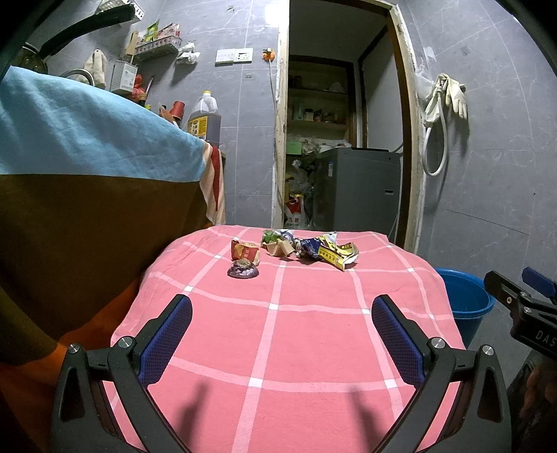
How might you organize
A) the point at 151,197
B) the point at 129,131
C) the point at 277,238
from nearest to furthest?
the point at 129,131
the point at 151,197
the point at 277,238

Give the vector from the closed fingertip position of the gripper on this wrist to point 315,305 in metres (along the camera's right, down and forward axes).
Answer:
(0.040, 0.045, 0.098)

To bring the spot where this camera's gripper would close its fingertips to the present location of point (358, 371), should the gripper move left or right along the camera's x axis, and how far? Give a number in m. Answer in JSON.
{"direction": "right", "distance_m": 0.064}

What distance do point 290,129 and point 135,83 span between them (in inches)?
63.17

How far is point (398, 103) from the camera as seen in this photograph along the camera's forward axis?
1.170 meters

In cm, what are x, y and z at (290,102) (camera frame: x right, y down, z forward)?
(10.8, -137.9, 191.8)

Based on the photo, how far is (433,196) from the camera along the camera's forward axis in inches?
35.21

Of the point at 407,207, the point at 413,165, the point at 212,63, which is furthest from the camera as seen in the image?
the point at 407,207

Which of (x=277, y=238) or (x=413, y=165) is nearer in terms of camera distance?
(x=277, y=238)

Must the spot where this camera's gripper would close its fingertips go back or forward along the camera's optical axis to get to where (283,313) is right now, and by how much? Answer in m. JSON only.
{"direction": "forward", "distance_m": 0.088}

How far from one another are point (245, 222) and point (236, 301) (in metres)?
0.707

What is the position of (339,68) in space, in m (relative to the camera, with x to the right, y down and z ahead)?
(0.672, -1.871, 1.789)

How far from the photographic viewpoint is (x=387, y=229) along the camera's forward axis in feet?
4.389

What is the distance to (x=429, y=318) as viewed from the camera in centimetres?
21.0

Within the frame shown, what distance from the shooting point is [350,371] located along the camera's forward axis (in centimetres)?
13.9

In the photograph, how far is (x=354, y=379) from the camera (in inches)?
5.13

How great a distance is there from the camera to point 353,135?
1943 mm

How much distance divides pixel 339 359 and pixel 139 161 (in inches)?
13.40

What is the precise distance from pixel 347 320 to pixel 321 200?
1398mm

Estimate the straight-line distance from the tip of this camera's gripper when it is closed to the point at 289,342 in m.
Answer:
0.080

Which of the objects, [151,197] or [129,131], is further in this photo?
[151,197]

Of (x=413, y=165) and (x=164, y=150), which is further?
(x=413, y=165)

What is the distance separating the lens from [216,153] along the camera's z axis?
646mm

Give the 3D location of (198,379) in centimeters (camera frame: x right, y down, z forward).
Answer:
(-6.1, 10.9, 12.6)

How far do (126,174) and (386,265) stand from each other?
1.363 ft

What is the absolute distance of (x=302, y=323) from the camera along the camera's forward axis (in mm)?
203

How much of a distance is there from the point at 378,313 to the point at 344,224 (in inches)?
49.44
